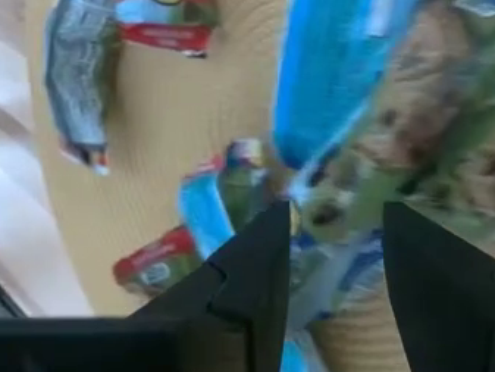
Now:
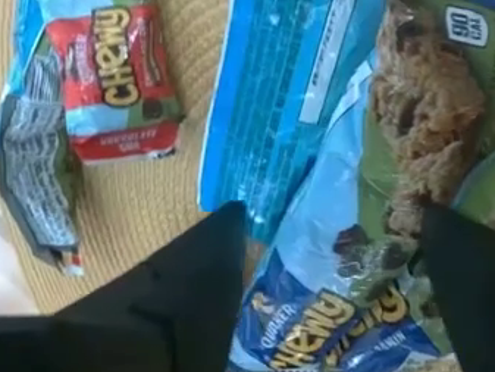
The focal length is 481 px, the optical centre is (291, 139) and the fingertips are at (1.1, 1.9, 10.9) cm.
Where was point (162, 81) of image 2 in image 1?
out of view
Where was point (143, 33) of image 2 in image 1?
out of view
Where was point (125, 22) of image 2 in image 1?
out of view
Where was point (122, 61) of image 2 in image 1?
out of view
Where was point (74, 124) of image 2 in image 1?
[123, 12]
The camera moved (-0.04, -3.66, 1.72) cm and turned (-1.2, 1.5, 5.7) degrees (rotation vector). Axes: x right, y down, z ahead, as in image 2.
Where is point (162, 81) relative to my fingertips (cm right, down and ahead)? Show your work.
Match in image 1: out of view, so can't triangulate
Depth by eye ≈ 15.8 cm
Right of the camera = (x − centre x) × depth / focal length = (162 − 291) × 15.8 / 481 = -4.2 cm
Down from the camera = (y − centre y) × depth / focal length = (81 − 139) × 15.8 / 481 = -1.9 cm
From the fingertips = (right, down, depth) − fingertips = (-4.2, -1.9, 15.8) − (1.1, 1.9, 10.9) = (-5.3, -3.8, 4.9) cm
Between the fingers? no
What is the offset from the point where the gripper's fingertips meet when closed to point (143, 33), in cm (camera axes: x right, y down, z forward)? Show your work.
Match in image 1: out of view, so can't triangulate
Depth by eye ≈ 15.4 cm
Right of the camera = (x − centre x) × depth / focal length = (143 − 291) × 15.4 / 481 = -4.7 cm
Down from the camera = (y − centre y) × depth / focal length = (33 − 139) × 15.4 / 481 = -3.4 cm
From the fingertips = (right, down, depth) − fingertips = (-4.7, -3.4, 15.4) − (1.1, 1.9, 10.9) = (-5.8, -5.3, 4.5) cm
Between the fingers? no
